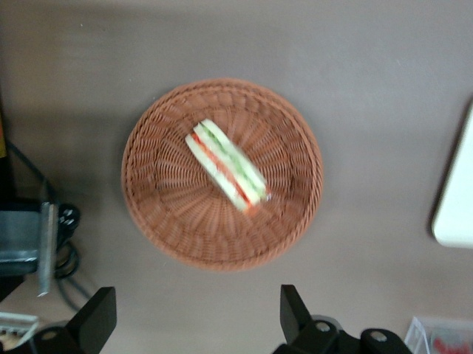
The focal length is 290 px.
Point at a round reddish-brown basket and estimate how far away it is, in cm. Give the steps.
Pixel: (156, 214)
Endpoints: (121, 174), (322, 174)
Size in pixels = 322 - 121 = 201 px
True size ≈ 29.3 cm
Depth = focal length × true size / size in pixels = 290 × 29.3 / 201 = 42.3 cm
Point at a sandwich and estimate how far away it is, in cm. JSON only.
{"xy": [227, 166], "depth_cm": 37.4}
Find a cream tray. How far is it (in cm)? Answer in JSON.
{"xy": [454, 200], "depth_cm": 48.9}
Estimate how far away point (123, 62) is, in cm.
41.9
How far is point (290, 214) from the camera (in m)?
0.458
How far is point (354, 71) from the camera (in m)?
0.430
